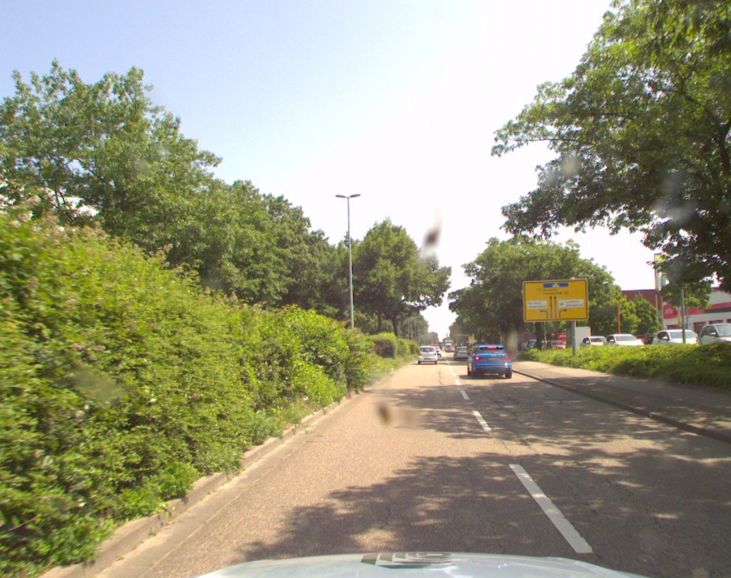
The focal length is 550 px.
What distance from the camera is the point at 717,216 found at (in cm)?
1491

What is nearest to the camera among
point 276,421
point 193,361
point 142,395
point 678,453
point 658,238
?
point 142,395

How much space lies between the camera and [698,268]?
1557cm

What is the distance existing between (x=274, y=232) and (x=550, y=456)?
37.8 m

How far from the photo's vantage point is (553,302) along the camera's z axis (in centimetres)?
3107

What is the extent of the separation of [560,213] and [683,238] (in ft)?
13.3

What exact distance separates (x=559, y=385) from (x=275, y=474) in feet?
49.5

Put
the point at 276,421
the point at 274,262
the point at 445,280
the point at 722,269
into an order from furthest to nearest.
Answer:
the point at 445,280 > the point at 274,262 > the point at 722,269 > the point at 276,421

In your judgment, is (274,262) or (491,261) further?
(491,261)

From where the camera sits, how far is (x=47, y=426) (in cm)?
337

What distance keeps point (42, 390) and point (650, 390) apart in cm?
1525

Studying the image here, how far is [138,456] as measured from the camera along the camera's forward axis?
4704 mm

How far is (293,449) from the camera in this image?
26.8ft

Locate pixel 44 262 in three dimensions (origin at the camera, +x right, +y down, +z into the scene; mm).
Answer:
(-2262, -164, 4097)

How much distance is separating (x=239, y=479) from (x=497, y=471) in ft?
10.1

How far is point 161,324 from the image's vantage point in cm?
592

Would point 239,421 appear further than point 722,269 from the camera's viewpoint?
No

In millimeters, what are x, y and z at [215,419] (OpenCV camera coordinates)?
(-1722, 1508, 6402)

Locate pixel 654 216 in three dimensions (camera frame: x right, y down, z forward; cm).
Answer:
(1078, -263, 2016)

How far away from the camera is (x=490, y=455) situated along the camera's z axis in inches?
293

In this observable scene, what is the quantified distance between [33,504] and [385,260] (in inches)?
1826

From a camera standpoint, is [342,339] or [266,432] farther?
[342,339]

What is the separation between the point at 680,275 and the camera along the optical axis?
17.8m
